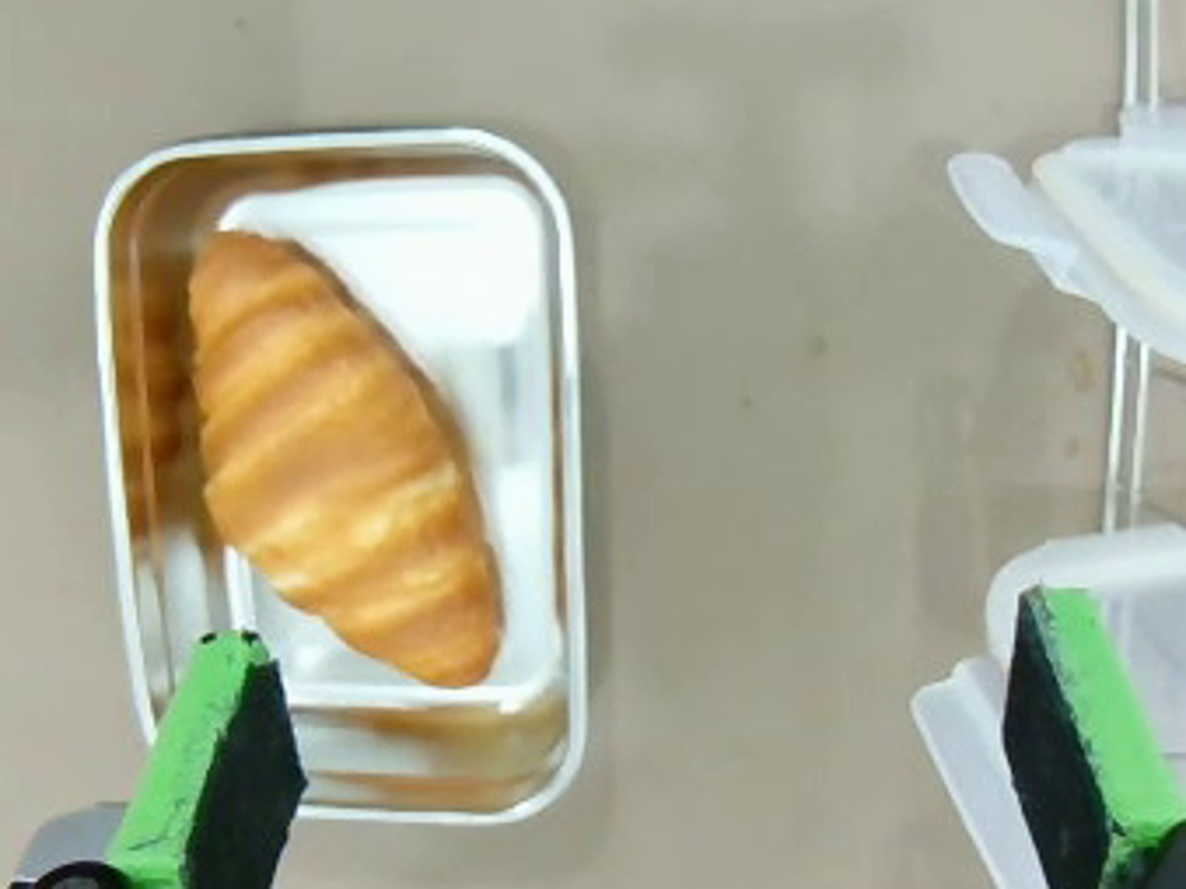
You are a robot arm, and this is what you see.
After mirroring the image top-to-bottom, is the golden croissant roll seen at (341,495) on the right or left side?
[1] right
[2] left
[2] left
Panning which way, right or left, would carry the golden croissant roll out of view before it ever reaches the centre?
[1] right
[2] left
[1] right
